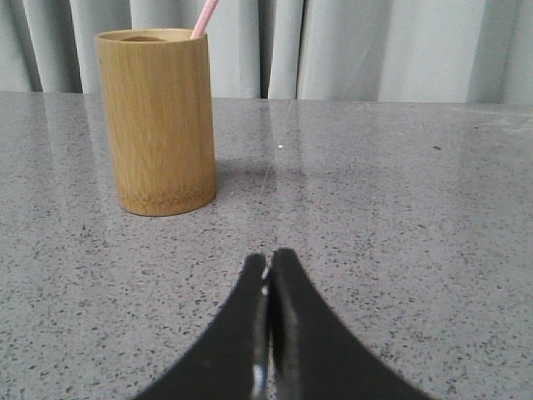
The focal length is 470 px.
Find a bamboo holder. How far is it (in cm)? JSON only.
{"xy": [156, 120], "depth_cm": 32.4}
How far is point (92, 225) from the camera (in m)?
0.343
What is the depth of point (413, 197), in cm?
38.8
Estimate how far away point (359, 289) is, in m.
0.275
